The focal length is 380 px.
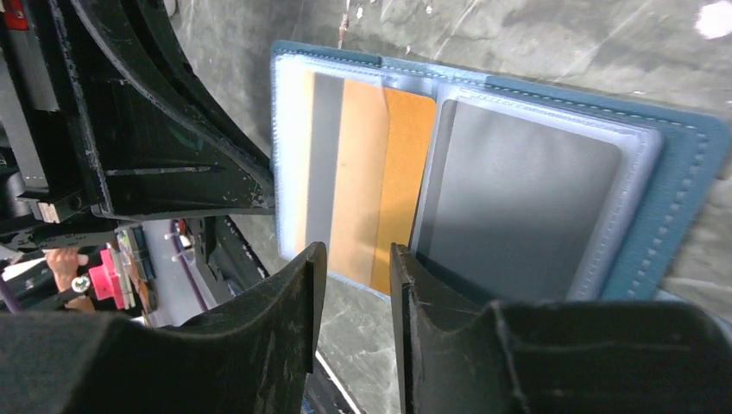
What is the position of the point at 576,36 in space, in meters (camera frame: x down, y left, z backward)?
(-0.042, -0.051, -0.093)

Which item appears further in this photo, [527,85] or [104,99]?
[104,99]

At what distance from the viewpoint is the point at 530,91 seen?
4.03 inches

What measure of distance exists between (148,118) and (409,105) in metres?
0.118

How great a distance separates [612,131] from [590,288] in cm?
4.1

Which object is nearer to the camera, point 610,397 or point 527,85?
point 610,397

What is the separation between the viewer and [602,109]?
9.0 cm

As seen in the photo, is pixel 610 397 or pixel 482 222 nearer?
pixel 610 397

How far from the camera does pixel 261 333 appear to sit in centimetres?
6.7

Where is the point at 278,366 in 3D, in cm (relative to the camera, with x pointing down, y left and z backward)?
(3.2, 1.9, -7.5)

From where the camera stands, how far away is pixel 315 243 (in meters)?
0.150

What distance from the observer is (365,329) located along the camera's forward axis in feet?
0.646

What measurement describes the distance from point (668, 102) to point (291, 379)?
106 mm

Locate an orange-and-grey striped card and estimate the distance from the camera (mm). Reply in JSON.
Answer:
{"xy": [362, 181], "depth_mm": 150}

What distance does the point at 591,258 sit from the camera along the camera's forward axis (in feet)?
0.318

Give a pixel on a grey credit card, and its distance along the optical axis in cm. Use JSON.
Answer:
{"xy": [526, 198], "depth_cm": 10.7}

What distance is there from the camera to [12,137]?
0.477ft

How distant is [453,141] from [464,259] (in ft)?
0.130

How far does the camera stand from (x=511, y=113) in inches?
4.14
